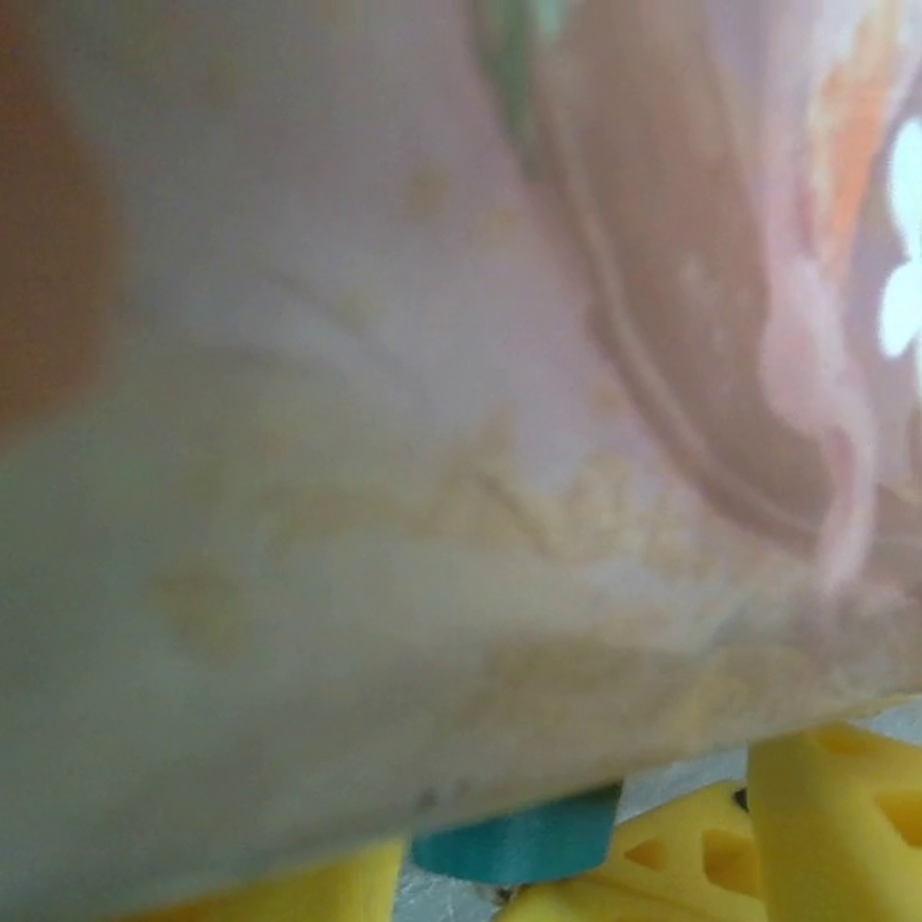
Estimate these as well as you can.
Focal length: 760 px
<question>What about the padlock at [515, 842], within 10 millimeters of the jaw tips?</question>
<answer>Nope.</answer>
